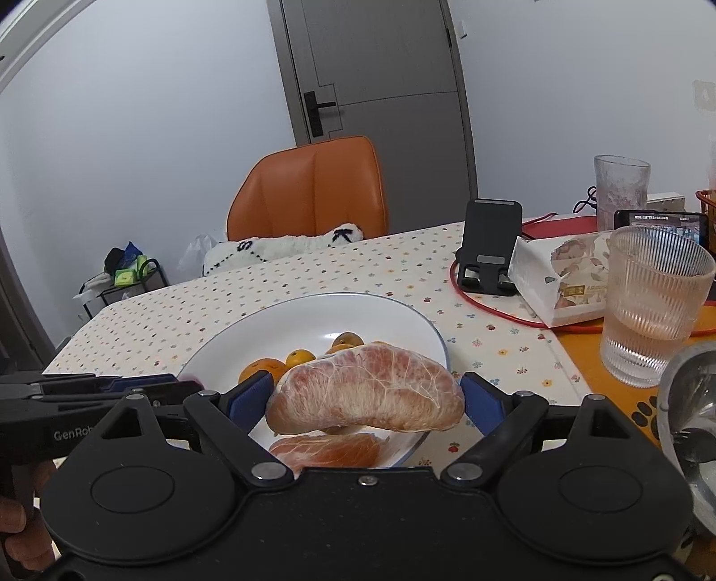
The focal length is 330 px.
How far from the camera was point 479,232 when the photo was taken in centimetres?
34.9

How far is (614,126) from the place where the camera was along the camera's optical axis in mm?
569

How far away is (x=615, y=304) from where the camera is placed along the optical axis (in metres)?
0.192

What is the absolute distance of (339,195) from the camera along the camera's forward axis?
0.752m

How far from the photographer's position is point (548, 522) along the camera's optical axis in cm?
3.8

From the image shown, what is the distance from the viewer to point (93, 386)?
15.5cm

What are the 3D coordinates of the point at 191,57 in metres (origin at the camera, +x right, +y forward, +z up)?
(-0.916, 1.222, 1.231)

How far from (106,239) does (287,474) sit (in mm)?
2308

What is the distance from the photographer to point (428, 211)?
173.3 cm

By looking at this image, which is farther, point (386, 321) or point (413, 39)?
point (413, 39)

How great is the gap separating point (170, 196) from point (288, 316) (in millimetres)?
1736

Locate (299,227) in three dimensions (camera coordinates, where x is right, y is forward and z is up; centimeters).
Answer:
(-17.9, 84.4, 17.5)

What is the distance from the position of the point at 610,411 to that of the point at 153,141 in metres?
2.026

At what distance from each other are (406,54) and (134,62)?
1495 mm

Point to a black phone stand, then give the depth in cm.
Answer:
(490, 246), 33.8 cm

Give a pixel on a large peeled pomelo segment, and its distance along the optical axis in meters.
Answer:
(367, 389), 0.124 meters

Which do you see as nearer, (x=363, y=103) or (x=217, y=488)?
(x=217, y=488)

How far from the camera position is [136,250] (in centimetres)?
164.0

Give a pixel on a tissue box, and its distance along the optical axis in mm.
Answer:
(564,277), 225 mm

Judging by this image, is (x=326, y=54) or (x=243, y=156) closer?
(x=326, y=54)
